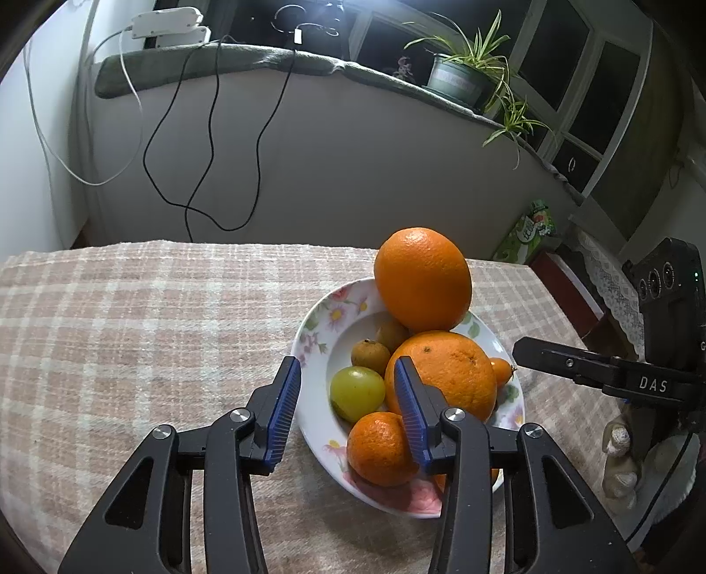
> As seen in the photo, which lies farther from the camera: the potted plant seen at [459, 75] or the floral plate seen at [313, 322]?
The potted plant
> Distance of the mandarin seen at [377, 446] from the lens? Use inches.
4.1 in
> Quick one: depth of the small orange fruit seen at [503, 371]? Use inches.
6.9 in
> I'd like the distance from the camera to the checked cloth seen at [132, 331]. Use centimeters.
14.7 cm
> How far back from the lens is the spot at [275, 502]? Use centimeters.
11.1 cm
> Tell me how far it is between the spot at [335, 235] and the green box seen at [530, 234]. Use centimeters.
64.4 cm
